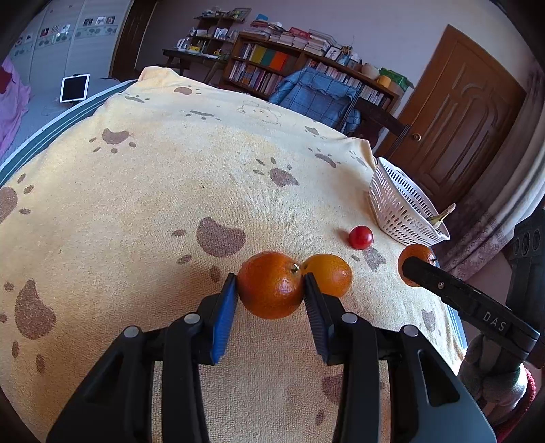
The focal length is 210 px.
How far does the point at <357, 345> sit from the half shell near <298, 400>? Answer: I don't see any half shell in this image.
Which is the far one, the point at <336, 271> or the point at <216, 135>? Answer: It would be the point at <216, 135>.
